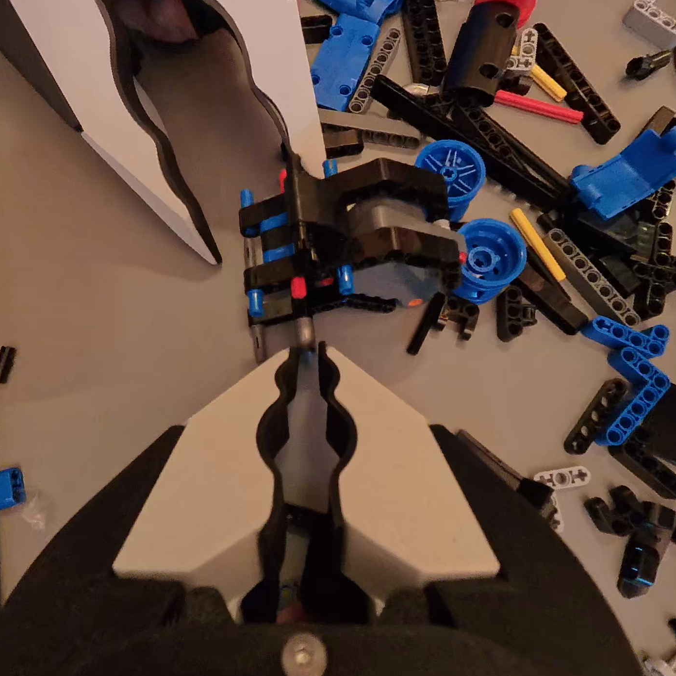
Q1. How far from the camera would you say the grey pin located at (x=304, y=331) is? [centimeters] Leave out the unit.
A1. 14.6

Q2. between the surface at (x=336, y=229) and the surface at (x=49, y=563) which is further from camera
A2. surface at (x=336, y=229)

Q3. Does the gap between the lens and the surface at (x=248, y=504) exceed 20 centimeters? Reply YES or NO.
A3. NO

